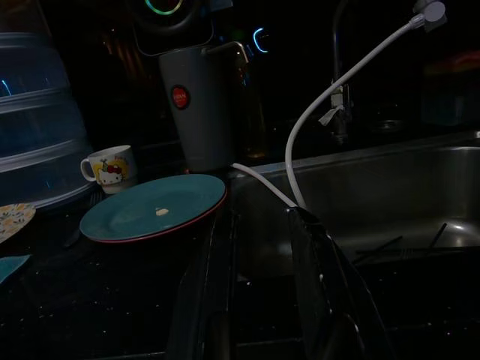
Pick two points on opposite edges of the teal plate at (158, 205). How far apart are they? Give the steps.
True size ≈ 21.6 cm
Edge pixels: (79, 230), (225, 186)
Size in the image = √((225 - 79)² + (230 - 186)²) = 152 px
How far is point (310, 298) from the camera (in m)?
0.077
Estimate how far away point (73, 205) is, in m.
0.596
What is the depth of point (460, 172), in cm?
62.0
